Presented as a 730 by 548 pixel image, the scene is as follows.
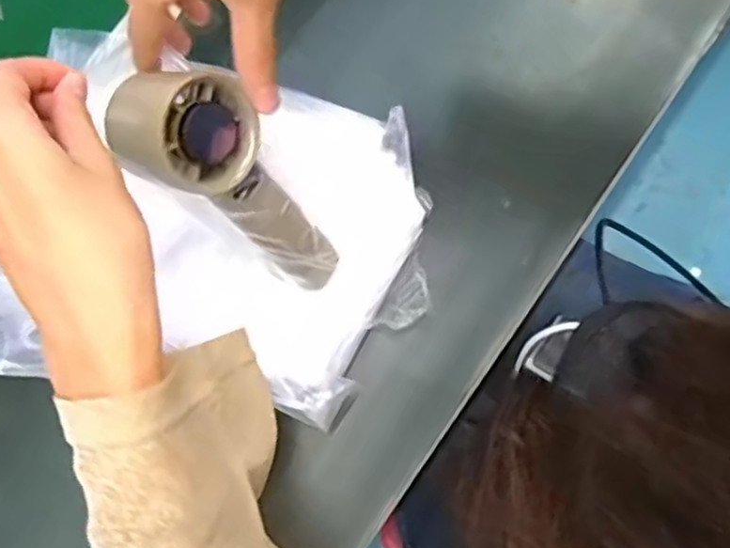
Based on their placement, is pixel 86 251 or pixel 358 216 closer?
pixel 86 251

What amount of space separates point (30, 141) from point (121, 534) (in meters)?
0.15

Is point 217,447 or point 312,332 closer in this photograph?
point 217,447

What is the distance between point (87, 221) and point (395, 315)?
0.21m

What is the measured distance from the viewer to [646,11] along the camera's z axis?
0.48m

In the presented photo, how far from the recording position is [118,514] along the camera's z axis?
0.902 feet

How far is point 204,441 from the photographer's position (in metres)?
0.31

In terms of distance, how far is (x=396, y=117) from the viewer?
0.47 meters

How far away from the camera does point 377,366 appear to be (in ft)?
1.47

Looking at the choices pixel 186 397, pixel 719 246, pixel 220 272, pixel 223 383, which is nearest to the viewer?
pixel 186 397

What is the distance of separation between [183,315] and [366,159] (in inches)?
6.06

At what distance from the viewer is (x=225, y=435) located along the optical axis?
0.33m

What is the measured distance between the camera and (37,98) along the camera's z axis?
31.7 cm

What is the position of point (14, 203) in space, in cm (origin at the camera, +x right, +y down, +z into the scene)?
(-13.1, -2.6, 26.4)

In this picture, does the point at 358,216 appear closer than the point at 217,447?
No

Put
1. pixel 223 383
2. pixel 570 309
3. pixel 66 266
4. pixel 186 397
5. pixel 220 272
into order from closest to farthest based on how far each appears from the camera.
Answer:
pixel 66 266 → pixel 186 397 → pixel 223 383 → pixel 220 272 → pixel 570 309

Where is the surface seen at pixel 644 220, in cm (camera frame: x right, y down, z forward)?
(47.3, -9.1, 125.2)

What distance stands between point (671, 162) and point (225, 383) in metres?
1.06

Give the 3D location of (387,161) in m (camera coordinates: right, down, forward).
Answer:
(0.014, -0.074, 0.473)

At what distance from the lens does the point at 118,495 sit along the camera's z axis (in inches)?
10.81

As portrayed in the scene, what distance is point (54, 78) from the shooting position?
1.043ft

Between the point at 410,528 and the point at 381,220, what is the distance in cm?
29.0

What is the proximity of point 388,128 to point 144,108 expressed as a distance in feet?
0.57
